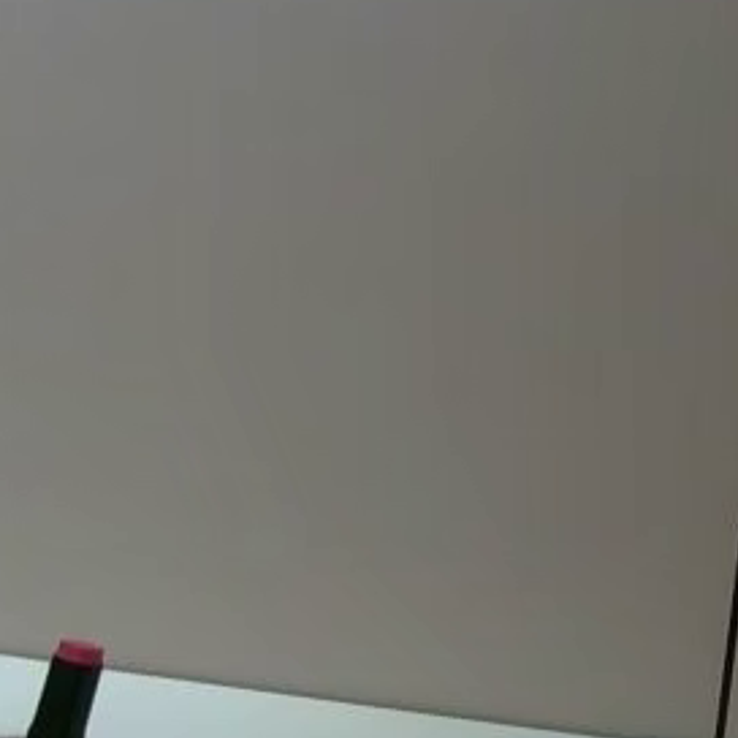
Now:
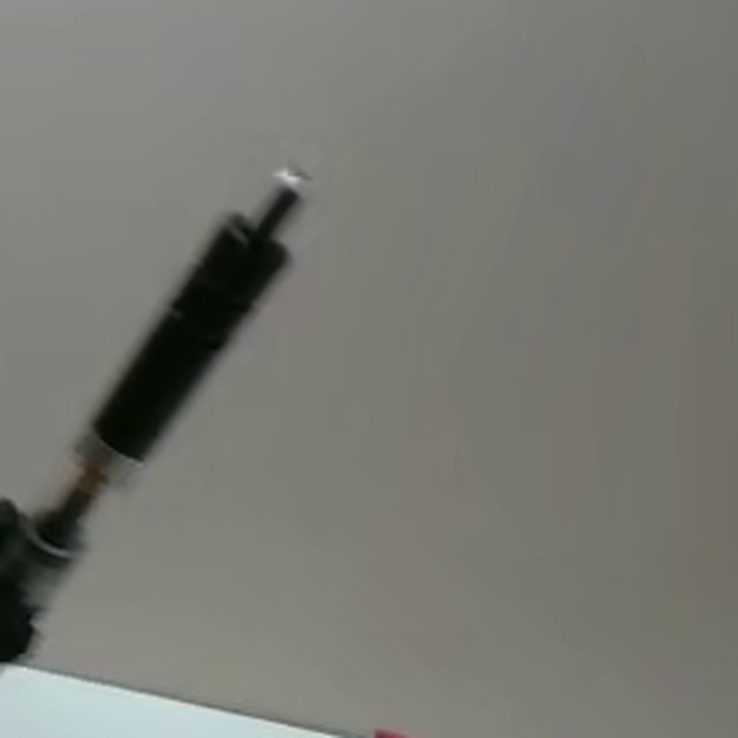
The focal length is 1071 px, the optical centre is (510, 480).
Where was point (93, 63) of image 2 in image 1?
out of view
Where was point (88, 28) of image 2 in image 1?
out of view
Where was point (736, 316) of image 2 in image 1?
[558, 231]
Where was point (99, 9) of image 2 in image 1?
out of view
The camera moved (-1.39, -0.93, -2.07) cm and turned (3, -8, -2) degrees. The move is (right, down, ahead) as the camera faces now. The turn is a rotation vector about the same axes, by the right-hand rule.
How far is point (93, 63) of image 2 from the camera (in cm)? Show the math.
Same point in image 1: out of view, so can't triangulate
Estimated depth ≈ 60.0 cm
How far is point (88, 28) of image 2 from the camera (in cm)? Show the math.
Same point in image 1: out of view, so can't triangulate
Estimated depth ≈ 59.3 cm
